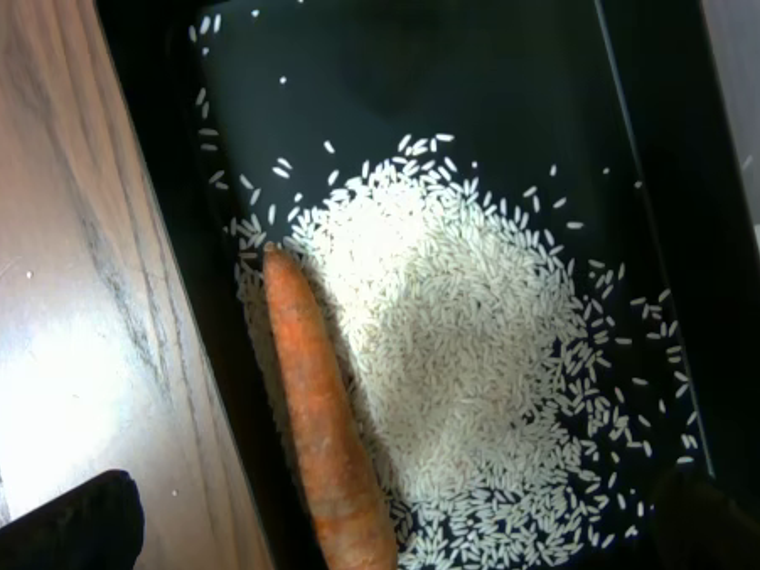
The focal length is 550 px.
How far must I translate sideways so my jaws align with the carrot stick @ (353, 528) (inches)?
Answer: left: 0.5 in
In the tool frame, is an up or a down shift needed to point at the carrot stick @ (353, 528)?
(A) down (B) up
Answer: (A)
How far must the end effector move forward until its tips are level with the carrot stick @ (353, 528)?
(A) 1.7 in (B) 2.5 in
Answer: (B)
